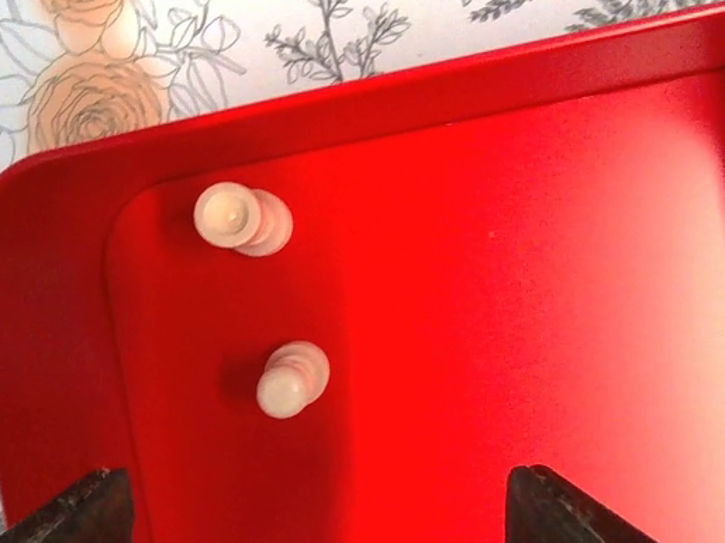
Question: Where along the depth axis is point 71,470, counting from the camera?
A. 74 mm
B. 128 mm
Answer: B.

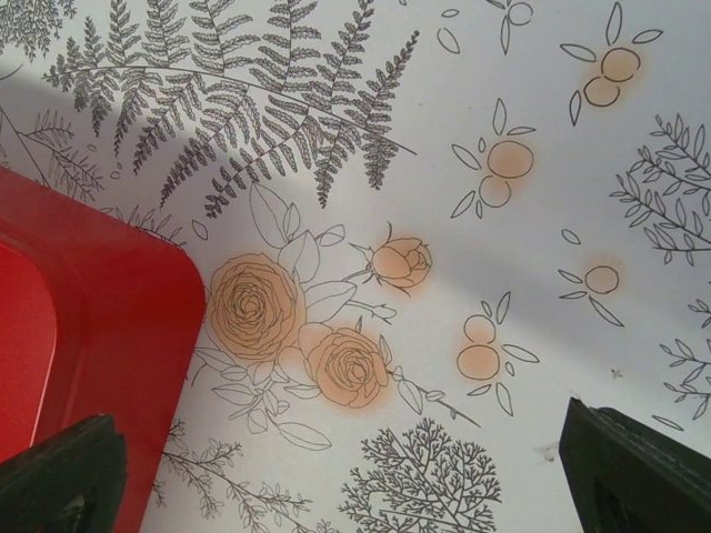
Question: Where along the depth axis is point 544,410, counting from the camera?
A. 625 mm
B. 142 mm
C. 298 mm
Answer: B.

